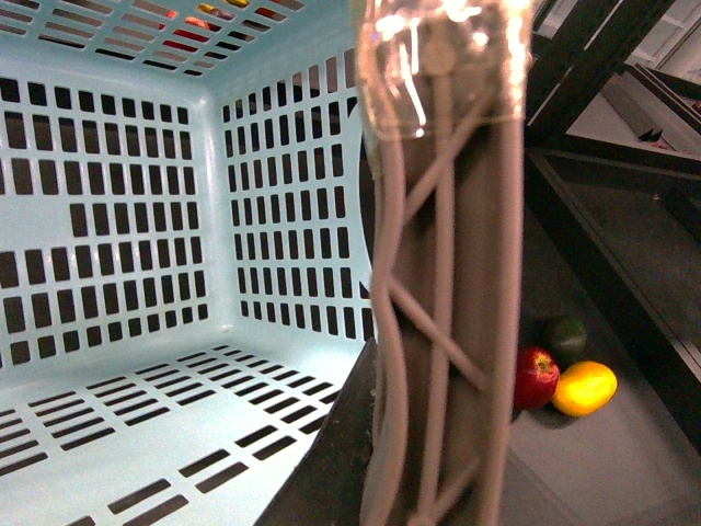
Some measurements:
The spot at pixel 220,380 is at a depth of 11 in.
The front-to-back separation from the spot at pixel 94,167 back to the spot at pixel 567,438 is 13 in.
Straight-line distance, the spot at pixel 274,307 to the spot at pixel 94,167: 6 in.
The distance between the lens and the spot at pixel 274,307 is 13 in.
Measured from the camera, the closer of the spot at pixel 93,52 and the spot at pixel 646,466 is the spot at pixel 93,52.
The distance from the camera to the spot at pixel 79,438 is 9 in.
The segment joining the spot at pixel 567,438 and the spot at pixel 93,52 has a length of 27 in.
